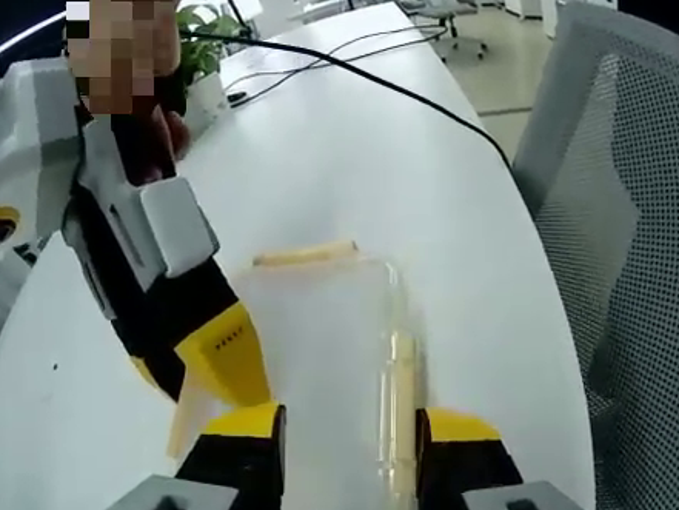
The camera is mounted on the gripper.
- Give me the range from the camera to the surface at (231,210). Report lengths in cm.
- About 37.8 centimeters.
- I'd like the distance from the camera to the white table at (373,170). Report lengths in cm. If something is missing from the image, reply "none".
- About 33.6 centimeters.
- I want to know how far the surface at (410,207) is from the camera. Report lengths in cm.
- About 28.2 centimeters.
